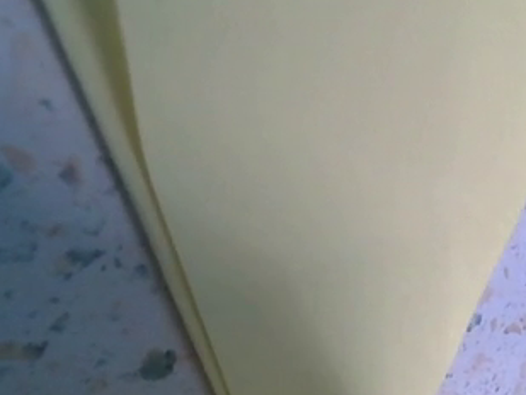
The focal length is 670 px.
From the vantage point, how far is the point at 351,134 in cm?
7.7

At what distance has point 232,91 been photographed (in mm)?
65

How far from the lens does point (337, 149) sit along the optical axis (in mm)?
76

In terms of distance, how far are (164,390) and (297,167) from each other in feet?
0.088

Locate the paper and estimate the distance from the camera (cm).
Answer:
(353,162), 7.8 cm

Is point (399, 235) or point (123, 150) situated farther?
point (399, 235)

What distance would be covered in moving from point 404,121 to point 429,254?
0.019m

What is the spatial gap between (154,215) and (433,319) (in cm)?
4.7

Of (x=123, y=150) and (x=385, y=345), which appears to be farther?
(x=385, y=345)

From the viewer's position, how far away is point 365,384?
3.41 inches

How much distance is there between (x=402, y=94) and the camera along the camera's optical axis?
3.14 inches

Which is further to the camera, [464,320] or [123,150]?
[464,320]

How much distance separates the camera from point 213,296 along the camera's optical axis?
6.9 centimetres

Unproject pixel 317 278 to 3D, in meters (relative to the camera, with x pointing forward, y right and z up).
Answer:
(0.078, 0.006, -0.010)

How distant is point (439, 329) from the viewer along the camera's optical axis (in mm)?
92

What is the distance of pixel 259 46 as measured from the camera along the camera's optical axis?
0.214ft

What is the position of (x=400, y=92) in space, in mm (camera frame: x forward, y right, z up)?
(80, 17, 13)

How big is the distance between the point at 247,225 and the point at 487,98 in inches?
1.56
